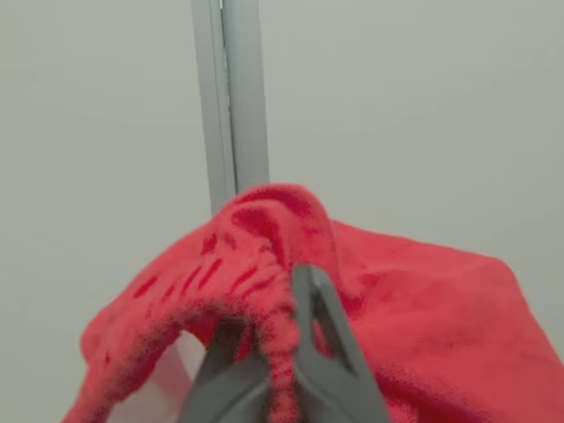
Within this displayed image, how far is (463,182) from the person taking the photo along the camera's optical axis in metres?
0.67

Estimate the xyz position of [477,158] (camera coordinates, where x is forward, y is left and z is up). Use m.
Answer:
(0.672, -0.219, 0.058)

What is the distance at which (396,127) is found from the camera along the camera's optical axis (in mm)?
626

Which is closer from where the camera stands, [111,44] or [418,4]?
[111,44]

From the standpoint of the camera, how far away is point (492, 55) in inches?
25.59

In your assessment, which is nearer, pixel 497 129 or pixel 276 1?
pixel 276 1

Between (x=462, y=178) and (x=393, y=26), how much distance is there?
0.19m

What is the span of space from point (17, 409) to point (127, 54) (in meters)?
0.35

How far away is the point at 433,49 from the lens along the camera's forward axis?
2.042ft

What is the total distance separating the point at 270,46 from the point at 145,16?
0.11 metres

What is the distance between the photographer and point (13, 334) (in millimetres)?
560

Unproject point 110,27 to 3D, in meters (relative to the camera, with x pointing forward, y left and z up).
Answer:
(0.527, 0.148, 0.158)

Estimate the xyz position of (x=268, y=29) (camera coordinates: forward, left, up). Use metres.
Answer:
(0.561, 0.013, 0.166)

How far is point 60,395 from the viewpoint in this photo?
583mm

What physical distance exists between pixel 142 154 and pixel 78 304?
0.15m

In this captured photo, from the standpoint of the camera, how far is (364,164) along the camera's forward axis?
0.62 metres

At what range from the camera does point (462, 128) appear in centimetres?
65.7

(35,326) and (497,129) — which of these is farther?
(497,129)

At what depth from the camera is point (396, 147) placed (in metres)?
0.63

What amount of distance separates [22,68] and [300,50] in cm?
24.6

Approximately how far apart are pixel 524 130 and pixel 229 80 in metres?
0.35
